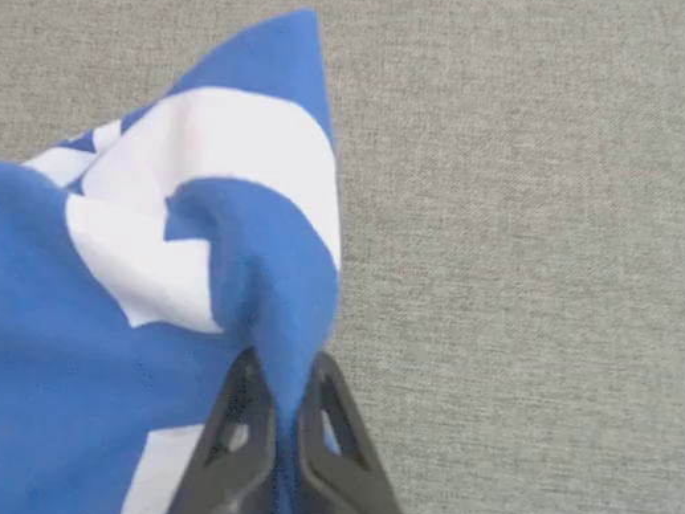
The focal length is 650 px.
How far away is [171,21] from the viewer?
8.31 inches

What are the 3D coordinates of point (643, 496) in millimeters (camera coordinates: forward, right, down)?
(167, 74, 59)

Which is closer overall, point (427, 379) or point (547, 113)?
point (427, 379)

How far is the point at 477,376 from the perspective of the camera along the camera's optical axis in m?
0.173

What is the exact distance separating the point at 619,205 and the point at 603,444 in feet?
0.221

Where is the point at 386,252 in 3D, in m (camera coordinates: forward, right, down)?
(0.183, 0.012, -0.001)

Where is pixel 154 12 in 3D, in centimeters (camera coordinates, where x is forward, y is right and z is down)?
(21.2, -6.1, -7.9)

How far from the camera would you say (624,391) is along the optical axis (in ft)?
0.576

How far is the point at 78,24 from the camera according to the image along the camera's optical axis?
0.209 m

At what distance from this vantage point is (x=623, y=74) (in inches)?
8.43

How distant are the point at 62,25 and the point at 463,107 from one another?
13.0 centimetres

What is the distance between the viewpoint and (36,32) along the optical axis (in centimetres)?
20.6

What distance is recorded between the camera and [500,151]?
19.9 cm

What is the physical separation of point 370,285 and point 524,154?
0.061 meters

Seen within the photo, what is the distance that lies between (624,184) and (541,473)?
0.283 feet

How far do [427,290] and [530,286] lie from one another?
0.028 meters

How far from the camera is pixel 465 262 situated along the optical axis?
0.184m

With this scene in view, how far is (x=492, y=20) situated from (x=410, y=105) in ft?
0.141

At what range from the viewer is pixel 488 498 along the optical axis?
16.2 centimetres
